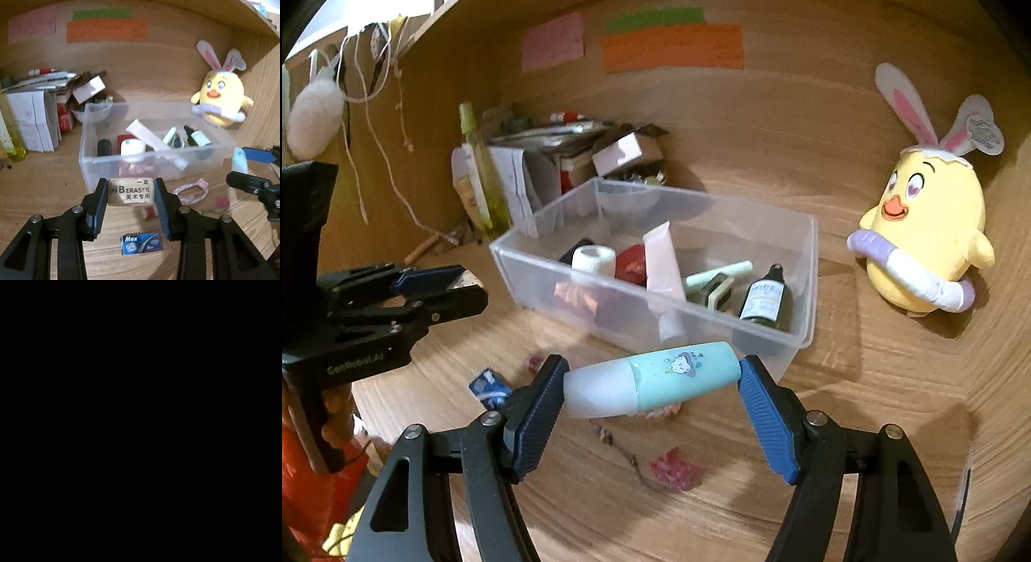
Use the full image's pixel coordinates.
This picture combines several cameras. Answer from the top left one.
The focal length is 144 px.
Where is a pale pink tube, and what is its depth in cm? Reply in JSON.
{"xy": [150, 137], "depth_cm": 28.2}
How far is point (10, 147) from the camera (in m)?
0.215
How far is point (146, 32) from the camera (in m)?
0.298
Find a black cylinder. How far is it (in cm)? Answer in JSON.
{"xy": [104, 147], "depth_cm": 24.9}
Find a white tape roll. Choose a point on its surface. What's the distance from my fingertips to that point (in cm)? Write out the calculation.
Where the fingertips would meet: pixel (131, 183), depth ≈ 13.1 cm
White tape roll: pixel (133, 146), depth ≈ 22.8 cm
Ahead = object depth − fingertip depth = 22.8 − 13.1 = 9.7 cm
Right of the fingertips ≈ 0.3 cm
Down from the fingertips ≈ -3.3 cm
Total distance = √(ahead² + right² + down²) = √(9.7² + 0.3² + (-3.3)²) = 10.3 cm
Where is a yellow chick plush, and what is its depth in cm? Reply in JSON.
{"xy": [221, 97], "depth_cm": 32.7}
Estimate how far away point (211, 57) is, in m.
0.335
